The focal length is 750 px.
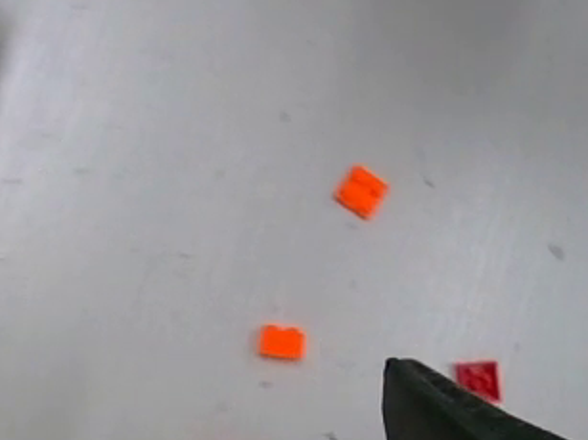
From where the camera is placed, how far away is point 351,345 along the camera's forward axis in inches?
11.52

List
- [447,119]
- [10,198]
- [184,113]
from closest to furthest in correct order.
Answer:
[10,198]
[184,113]
[447,119]

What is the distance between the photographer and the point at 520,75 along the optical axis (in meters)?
0.328

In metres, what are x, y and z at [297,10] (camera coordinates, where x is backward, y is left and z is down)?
(-0.311, -0.001, -0.083)

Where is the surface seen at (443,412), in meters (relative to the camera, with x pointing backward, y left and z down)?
(-0.113, -0.022, 0.029)

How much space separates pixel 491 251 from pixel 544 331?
0.128 ft

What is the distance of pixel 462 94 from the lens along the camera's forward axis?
321 millimetres

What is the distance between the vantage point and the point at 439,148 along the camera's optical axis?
315 millimetres

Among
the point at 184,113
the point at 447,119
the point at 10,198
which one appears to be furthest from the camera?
the point at 447,119

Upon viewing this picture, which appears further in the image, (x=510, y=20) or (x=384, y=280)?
(x=510, y=20)

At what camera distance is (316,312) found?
0.958 feet

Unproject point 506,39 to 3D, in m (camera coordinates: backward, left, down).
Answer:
(-0.330, -0.087, -0.074)

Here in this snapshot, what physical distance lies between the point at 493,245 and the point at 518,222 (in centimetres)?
1.5

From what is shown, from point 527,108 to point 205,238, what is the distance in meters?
0.145

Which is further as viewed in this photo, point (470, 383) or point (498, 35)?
point (498, 35)

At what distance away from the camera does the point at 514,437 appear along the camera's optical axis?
101 millimetres

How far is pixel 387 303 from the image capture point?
0.981 ft

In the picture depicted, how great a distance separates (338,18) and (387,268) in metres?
0.103

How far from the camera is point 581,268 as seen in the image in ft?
1.050

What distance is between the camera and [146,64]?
293 millimetres

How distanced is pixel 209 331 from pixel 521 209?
5.40 inches

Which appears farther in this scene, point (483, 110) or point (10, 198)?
point (483, 110)

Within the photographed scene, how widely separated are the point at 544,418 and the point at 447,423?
21.5 cm
